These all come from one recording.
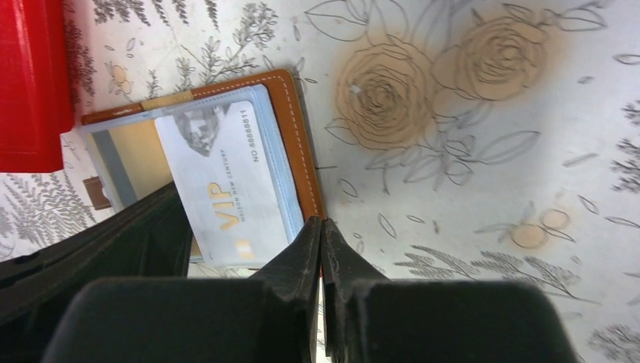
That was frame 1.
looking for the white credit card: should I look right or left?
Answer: left
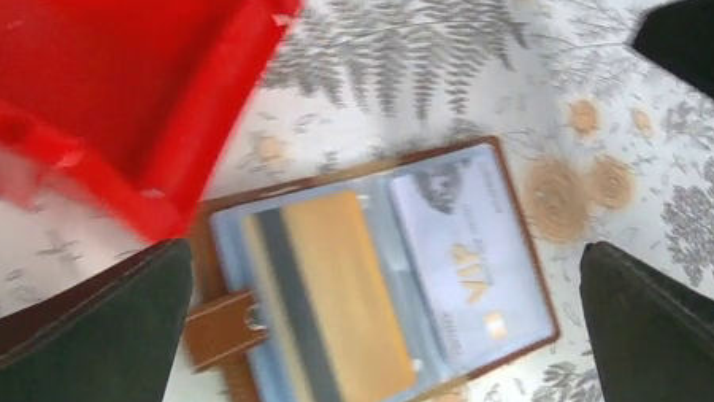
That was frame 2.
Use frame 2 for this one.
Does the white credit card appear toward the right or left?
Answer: right
